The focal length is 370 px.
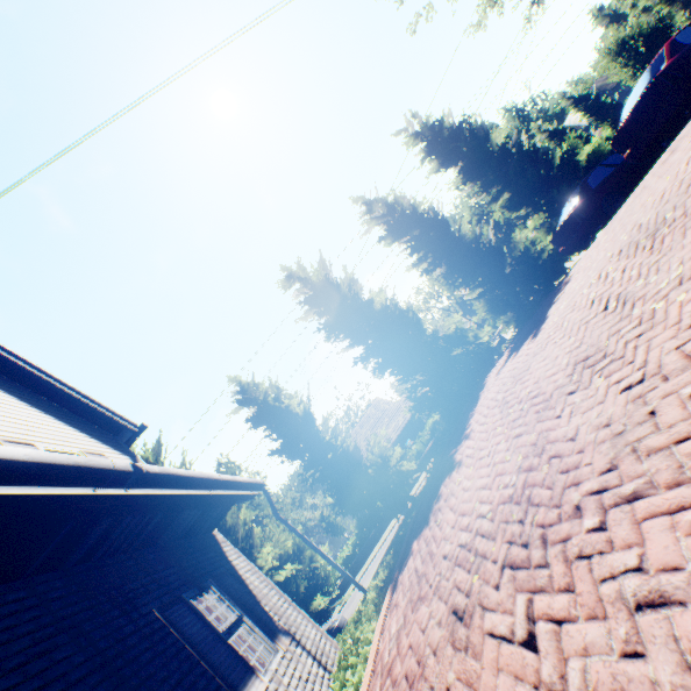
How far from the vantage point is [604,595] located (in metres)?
1.95

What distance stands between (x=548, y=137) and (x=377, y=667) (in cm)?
5468

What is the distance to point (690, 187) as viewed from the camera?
4466mm

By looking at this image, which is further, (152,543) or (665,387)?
(152,543)

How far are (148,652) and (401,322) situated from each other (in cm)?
1363

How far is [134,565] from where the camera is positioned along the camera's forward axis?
493 centimetres

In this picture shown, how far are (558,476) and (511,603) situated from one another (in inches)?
43.4

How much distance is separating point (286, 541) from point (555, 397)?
43.2ft

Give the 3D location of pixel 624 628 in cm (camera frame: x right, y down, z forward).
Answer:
(128, 131, 171)

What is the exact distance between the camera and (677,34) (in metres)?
8.09

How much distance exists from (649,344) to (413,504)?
11761mm

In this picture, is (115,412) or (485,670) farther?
(115,412)

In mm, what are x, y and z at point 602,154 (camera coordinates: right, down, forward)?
(11422, -8516, 17102)

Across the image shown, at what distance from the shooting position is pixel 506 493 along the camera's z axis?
4.00 metres

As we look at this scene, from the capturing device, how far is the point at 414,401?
1532 centimetres

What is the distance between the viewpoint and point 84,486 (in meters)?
3.18

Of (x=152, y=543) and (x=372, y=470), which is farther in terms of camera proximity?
(x=372, y=470)

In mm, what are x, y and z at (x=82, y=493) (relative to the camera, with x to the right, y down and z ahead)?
(-2314, 1303, 3181)

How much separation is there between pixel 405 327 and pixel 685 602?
14.9m

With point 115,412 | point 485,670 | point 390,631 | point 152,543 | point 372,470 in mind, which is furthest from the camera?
point 372,470

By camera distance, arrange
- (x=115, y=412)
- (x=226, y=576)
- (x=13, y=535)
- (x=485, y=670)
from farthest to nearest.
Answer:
(x=115, y=412) → (x=226, y=576) → (x=13, y=535) → (x=485, y=670)

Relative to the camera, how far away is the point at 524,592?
2.62 m

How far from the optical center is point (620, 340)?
3.71 meters
